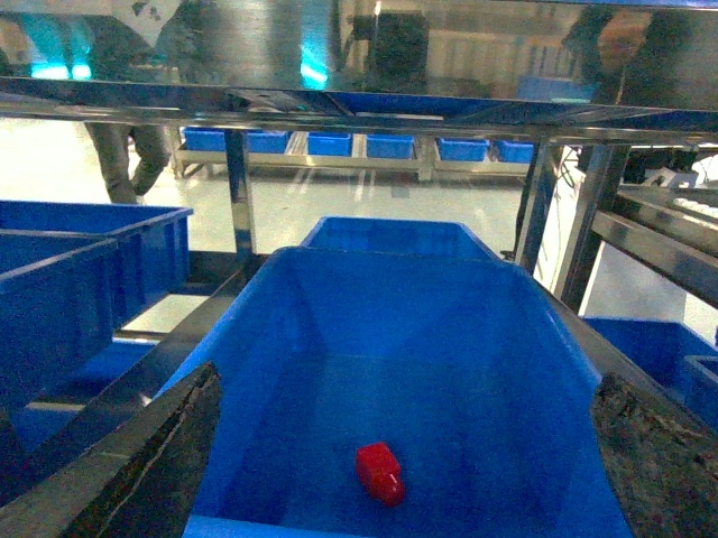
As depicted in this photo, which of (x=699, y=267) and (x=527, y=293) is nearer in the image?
(x=527, y=293)

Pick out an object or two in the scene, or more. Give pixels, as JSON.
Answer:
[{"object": "blue bin", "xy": [471, 337]}]

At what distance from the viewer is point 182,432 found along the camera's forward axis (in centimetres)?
7.9

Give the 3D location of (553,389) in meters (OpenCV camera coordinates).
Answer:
(0.178, 0.104, 0.421)

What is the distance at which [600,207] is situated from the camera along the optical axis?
0.934 meters

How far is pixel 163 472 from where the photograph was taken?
72 mm

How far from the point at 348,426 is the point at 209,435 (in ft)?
1.541

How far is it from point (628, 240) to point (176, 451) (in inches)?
36.53

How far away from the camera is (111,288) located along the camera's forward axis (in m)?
0.749

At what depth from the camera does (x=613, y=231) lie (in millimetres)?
882

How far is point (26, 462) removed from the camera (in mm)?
386

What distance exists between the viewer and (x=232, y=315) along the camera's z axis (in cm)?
42.0

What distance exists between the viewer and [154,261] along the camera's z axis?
2.985ft

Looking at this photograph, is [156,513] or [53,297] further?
[53,297]

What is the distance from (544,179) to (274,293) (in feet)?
2.354

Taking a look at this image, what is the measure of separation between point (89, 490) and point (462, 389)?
22.76 inches

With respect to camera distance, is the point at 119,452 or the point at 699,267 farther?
the point at 699,267

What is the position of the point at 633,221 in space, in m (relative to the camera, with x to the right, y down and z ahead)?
(0.531, -0.115, 0.882)
